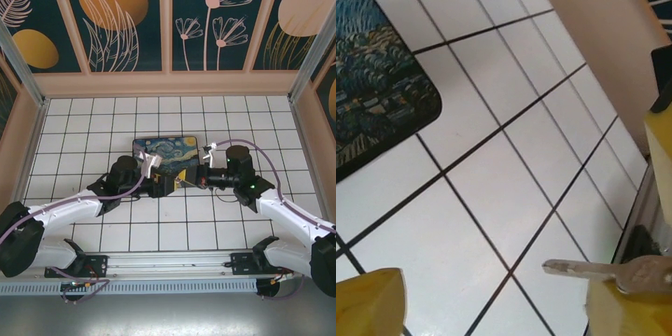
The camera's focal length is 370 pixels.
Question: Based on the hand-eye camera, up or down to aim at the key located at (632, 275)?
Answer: up

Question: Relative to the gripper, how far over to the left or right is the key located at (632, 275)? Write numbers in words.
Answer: three centimetres to the right

